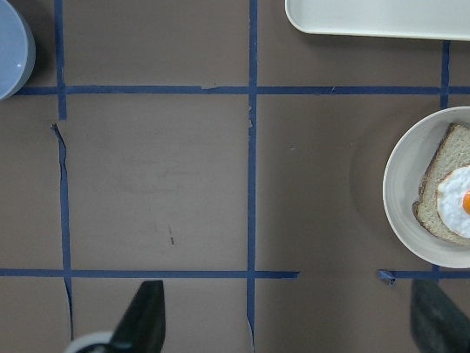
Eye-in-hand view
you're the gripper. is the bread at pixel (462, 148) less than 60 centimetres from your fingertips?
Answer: Yes.
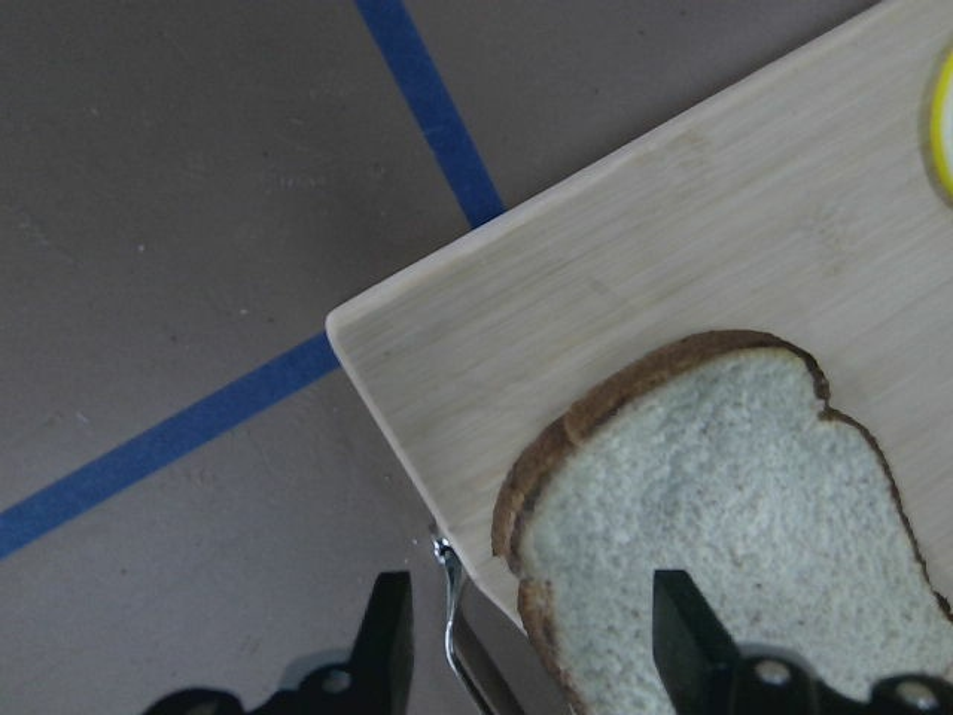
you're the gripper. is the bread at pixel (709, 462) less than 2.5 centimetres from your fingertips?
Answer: No.
